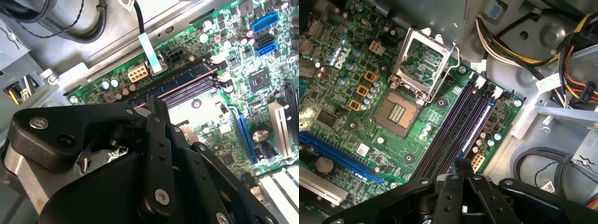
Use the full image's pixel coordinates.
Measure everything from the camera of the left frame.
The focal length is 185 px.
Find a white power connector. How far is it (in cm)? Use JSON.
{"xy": [138, 74], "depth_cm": 18.1}
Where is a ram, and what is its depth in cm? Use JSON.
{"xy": [180, 82], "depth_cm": 16.8}
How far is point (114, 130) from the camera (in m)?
0.108
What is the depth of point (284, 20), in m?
0.174
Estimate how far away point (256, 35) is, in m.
0.178
